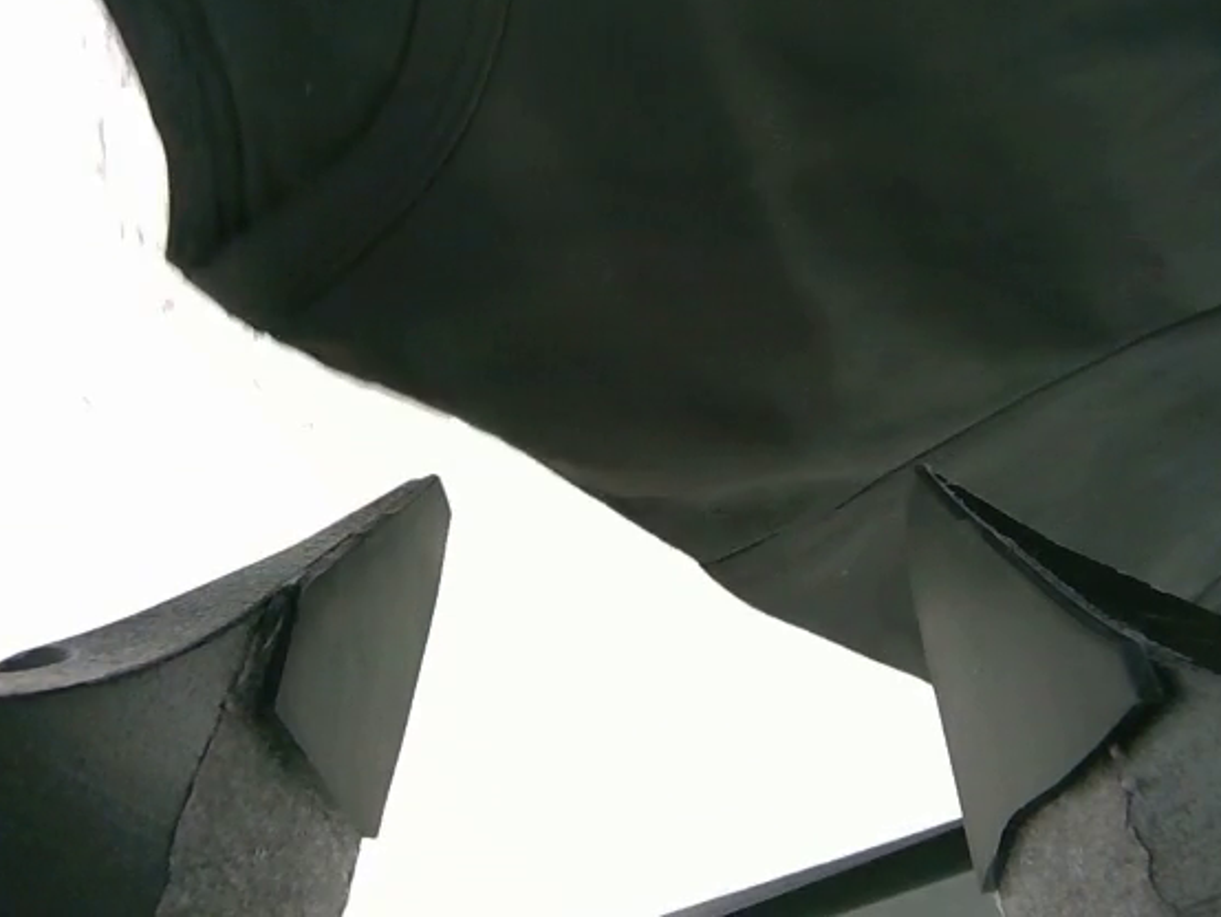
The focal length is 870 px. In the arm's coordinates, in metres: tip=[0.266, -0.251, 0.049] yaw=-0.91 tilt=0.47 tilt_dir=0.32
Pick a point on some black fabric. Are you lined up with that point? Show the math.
Black fabric: at (772, 184)
Where the gripper would land: (645, 416)
Offset right in the image ~ 0.026 m
Offset up in the image ~ 0.046 m
Image right, in the arm's axes = (cos(yaw), sin(yaw)) = (cos(-0.91), sin(-0.91)) = (0.614, -0.790)
Image up, in the arm's axes = (-sin(yaw), cos(yaw)) = (0.790, 0.614)
Move = offset right * image right + offset up * image up = 0.026 * (0.614, -0.790) + 0.046 * (0.790, 0.614) = (0.052, 0.008) m
Goal = tip + move = (0.266, -0.251) + (0.052, 0.008) = (0.318, -0.243) m
Length of the move = sqrt(0.052**2 + 0.008**2) = 0.053 m
Lined up (within 0.02 m)? 0.053 >= 0.02, so no
